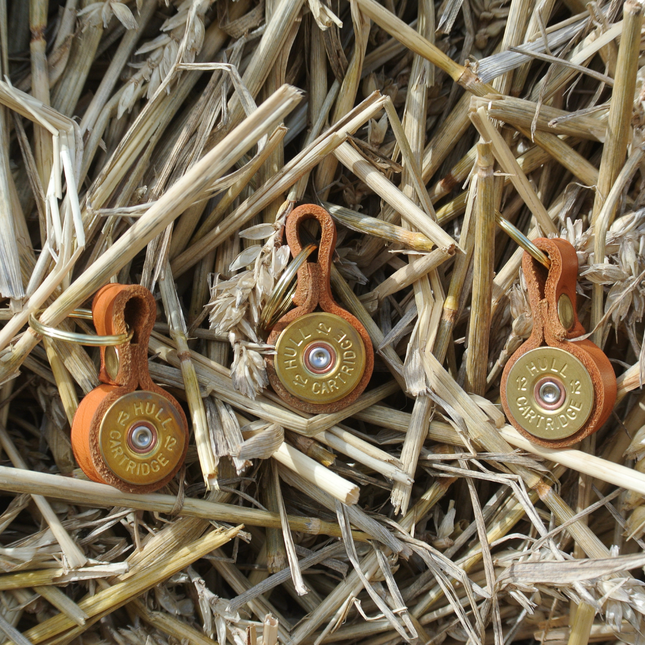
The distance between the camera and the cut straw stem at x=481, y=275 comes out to 259 mm.
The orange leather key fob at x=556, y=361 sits 250 mm from the camera.
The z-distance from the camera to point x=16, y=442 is 267 mm.
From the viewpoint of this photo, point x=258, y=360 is 255 mm away.
